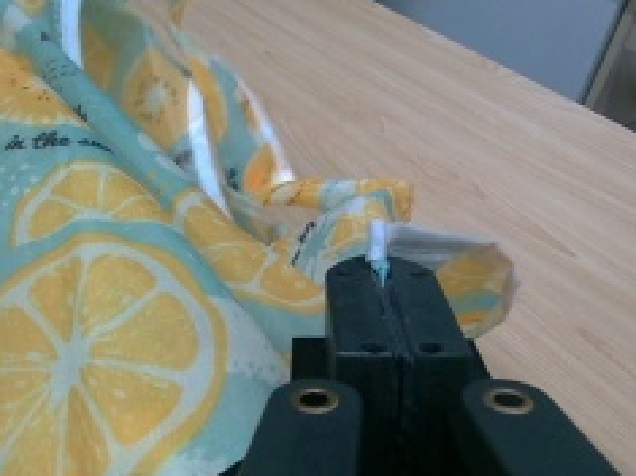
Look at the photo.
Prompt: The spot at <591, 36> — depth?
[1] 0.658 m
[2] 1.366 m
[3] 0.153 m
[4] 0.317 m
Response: [2]

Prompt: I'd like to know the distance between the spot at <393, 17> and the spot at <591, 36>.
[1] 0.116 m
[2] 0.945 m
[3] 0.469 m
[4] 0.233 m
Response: [2]

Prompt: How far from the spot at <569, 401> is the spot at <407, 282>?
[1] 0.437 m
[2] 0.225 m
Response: [2]

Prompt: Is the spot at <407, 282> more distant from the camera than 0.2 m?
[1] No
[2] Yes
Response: [1]

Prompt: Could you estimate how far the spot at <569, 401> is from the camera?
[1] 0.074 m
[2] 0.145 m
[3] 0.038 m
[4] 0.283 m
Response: [4]

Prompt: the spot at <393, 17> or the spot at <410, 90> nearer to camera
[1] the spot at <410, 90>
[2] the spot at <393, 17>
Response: [1]

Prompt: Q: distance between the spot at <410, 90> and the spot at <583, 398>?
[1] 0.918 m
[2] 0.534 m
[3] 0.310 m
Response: [3]

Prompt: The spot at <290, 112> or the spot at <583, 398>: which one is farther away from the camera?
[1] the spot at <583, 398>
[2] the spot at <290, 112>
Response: [2]

